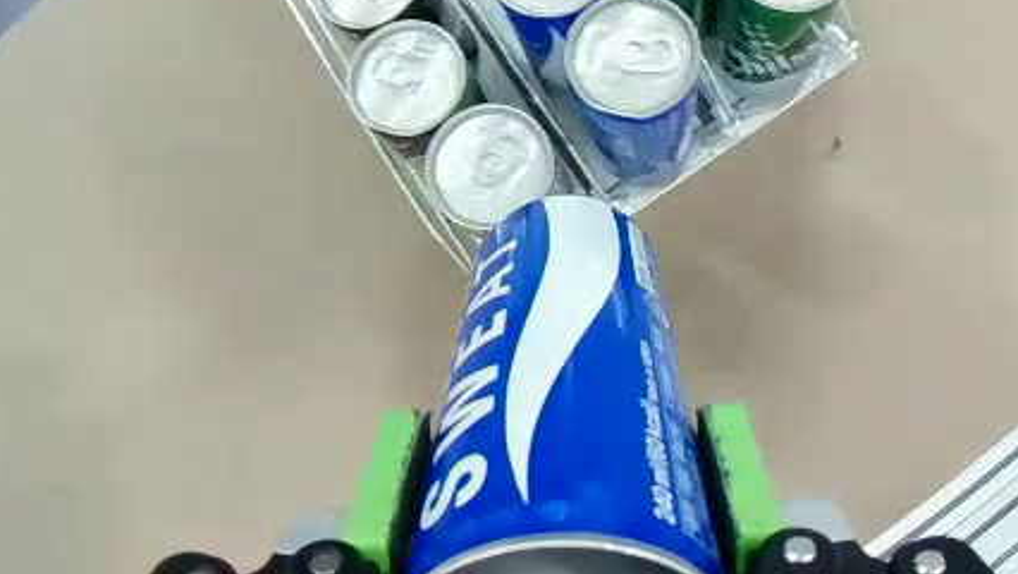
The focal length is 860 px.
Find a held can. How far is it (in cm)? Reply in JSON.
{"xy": [560, 429], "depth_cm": 12.3}
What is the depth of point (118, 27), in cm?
52.8
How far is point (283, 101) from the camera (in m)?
0.500
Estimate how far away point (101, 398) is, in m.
0.478
